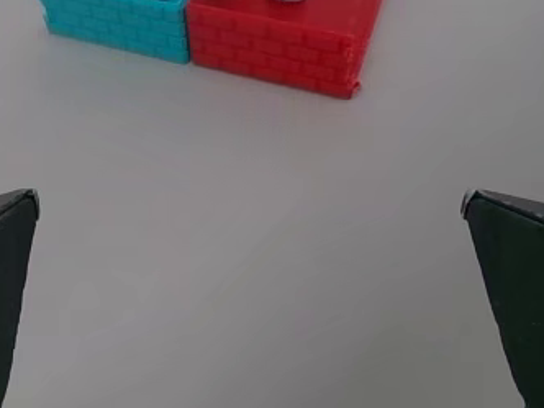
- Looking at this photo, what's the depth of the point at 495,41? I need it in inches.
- The depth is 11.4 inches.
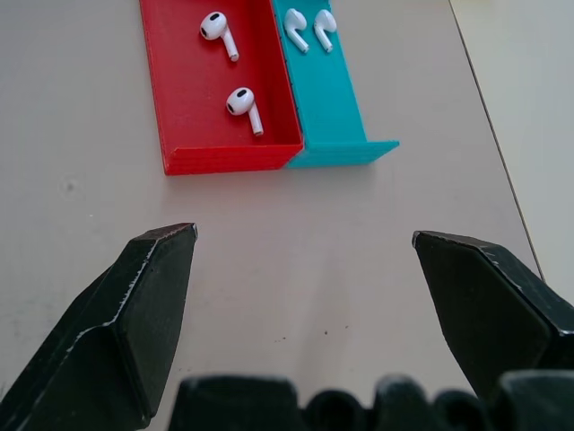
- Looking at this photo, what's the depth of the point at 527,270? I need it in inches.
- The depth is 2.6 inches.
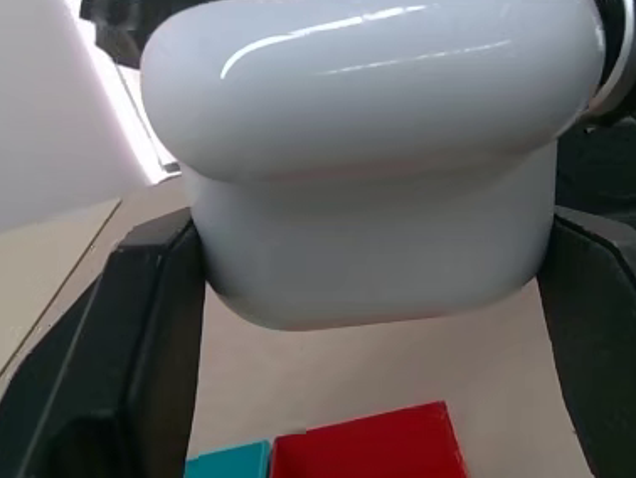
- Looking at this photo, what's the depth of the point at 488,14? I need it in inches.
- The depth is 2.7 inches.
